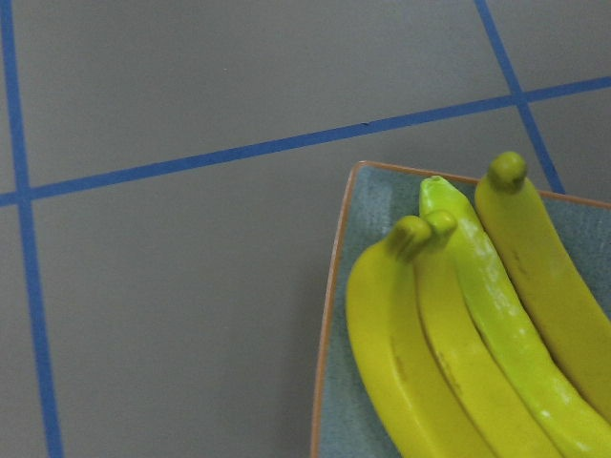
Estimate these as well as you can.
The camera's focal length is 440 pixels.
Need depth of point (x=100, y=213) from the camera. About 15.0 in.
Can you tell how far point (x=607, y=147) is from the camera? About 15.0 in.
Which has more distance from the camera: point (x=15, y=356) or point (x=455, y=288)? Point (x=15, y=356).
Report the depth value at point (x=121, y=409). About 14.2 in.
Estimate the distance from the camera to point (x=107, y=364). About 14.4 in.
